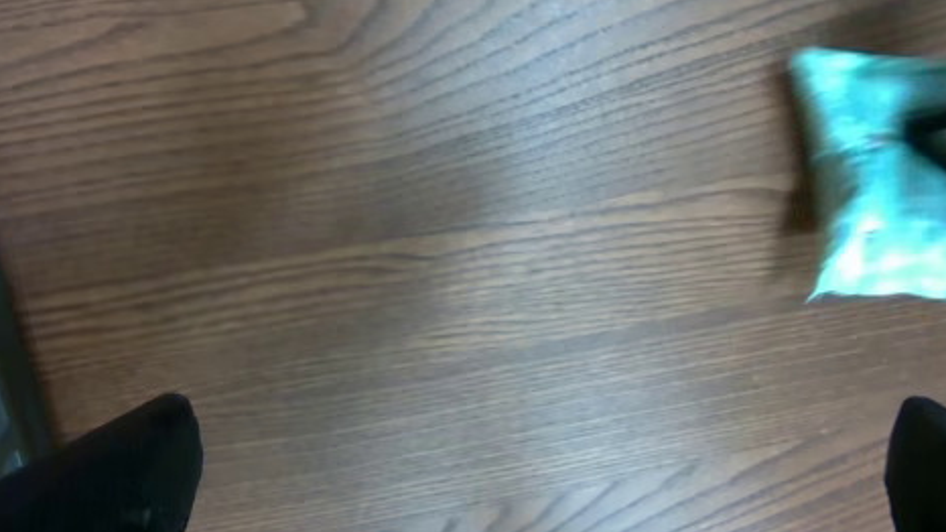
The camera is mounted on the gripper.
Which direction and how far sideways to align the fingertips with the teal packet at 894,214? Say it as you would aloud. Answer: right: nineteen centimetres
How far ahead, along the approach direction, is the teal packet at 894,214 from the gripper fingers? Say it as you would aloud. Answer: twenty-three centimetres
